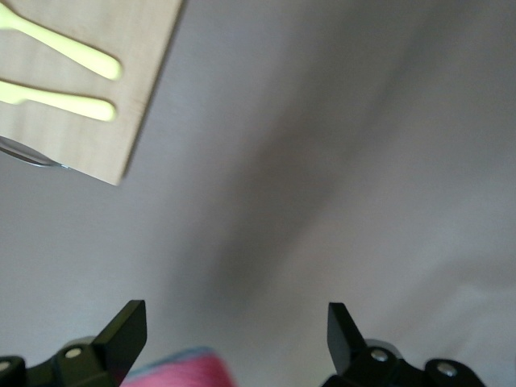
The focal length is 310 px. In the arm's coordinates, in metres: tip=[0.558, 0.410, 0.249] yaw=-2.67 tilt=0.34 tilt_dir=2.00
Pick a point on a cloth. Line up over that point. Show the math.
Cloth: pixel (181, 372)
Where the gripper would land: (250, 154)
Gap right in the picture ≈ -0.038 m
Gap up in the picture ≈ -0.058 m
Picture right, in the arm's axes = (cos(yaw), sin(yaw)) = (cos(-2.67), sin(-2.67)) = (-0.891, -0.454)
Picture up, in the arm's axes = (-sin(yaw), cos(yaw)) = (0.454, -0.891)
Move = gap right × picture right + gap up × picture up = -0.038 × (-0.891, -0.454) + (-0.058) × (0.454, -0.891) = (0.008, 0.069) m
New position = tip + move = (0.558, 0.410) + (0.008, 0.069) = (0.566, 0.479) m
Distance to move = √(0.008² + 0.069²) = 0.069 m
Lined up before moving (within 0.02 m)? 0.069 ≥ 0.02, so no
